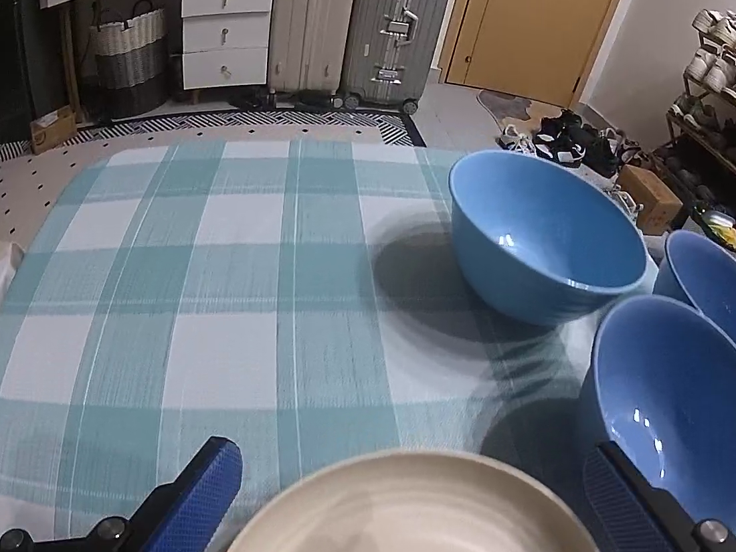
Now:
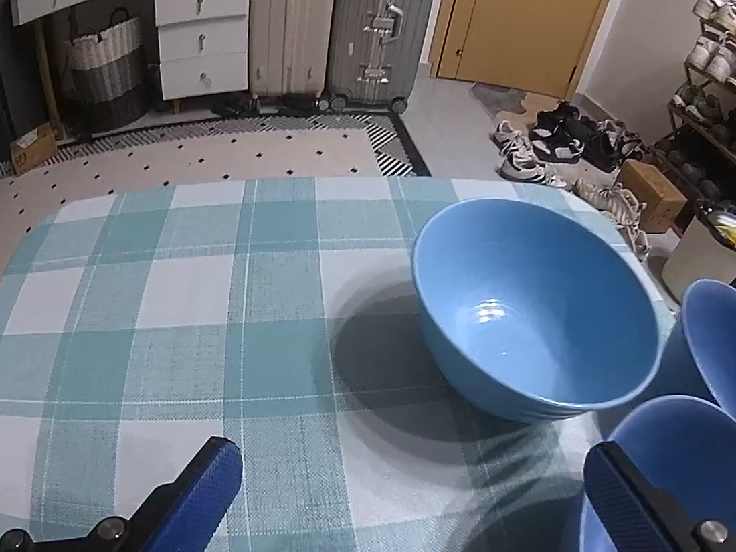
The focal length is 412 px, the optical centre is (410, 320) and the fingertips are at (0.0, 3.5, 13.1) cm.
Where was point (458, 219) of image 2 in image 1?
[486, 161]
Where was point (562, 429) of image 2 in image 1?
[568, 341]
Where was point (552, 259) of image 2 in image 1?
[559, 207]
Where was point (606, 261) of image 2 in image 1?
[605, 211]
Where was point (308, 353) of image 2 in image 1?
[352, 267]
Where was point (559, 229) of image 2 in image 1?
[566, 182]
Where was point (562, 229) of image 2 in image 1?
[569, 183]
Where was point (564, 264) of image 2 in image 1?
[570, 212]
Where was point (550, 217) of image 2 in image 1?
[556, 169]
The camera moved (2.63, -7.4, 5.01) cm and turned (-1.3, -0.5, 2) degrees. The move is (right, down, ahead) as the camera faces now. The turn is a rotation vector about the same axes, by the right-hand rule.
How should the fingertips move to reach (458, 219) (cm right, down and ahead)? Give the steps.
Same point in image 1: (486, 161)
Lens distortion: too large to triangulate
Estimated depth: about 27.7 cm
Right of the camera: about 3.3 cm
Down from the camera: about -7.0 cm
From the fingertips = (right, down, depth) - fingertips = (3.3, -7.0, 27.7) - (0.0, 3.5, 13.1) = (3.3, -10.5, 14.6) cm
Between the fingers? no
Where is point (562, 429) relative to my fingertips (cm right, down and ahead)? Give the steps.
Same point in image 1: (568, 341)
Lens distortion: too large to triangulate
Estimated depth: about 28.3 cm
Right of the camera: about 11.3 cm
Down from the camera: about 8.1 cm
From the fingertips = (right, down, depth) - fingertips = (11.3, 8.1, 28.3) - (0.0, 3.5, 13.1) = (11.3, 4.6, 15.2) cm
Between the fingers? no
